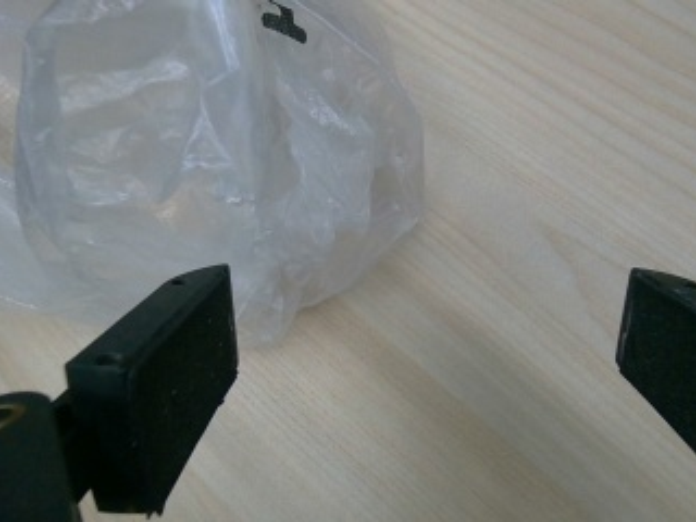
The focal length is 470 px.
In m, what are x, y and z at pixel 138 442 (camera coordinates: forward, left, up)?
(0.067, 0.029, -0.025)

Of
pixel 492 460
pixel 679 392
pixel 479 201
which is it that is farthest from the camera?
pixel 479 201

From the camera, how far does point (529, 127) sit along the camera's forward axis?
0.599 ft

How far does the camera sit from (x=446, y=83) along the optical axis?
19.3 centimetres

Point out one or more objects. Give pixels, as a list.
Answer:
- crumpled clear plastic bag (220, 172)

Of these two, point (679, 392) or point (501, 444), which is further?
point (501, 444)

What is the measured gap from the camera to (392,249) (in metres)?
0.18

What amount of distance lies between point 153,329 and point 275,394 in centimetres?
11.2

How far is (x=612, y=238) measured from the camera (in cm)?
16.7

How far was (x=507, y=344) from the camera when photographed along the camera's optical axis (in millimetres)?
166

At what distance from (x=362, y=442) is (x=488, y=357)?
54mm

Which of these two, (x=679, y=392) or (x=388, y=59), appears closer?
(x=679, y=392)

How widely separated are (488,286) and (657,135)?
0.09m

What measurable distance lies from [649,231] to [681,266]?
0.02 metres

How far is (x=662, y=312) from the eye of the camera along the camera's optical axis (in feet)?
0.27

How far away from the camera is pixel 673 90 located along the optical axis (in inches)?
6.88

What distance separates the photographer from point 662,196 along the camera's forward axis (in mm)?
167

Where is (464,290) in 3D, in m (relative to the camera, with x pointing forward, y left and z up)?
(0.173, -0.044, -0.011)
